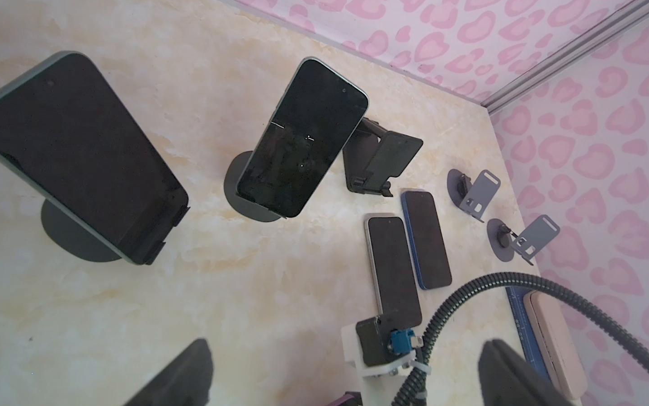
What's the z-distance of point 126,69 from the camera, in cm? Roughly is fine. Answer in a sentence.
Along the camera's viewing axis, point 126,69 is 34 centimeters out.
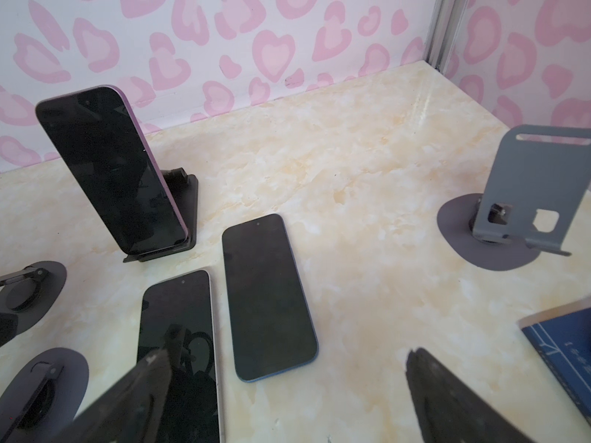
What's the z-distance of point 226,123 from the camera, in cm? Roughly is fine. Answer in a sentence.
Along the camera's viewing axis, point 226,123 is 42 centimeters out.
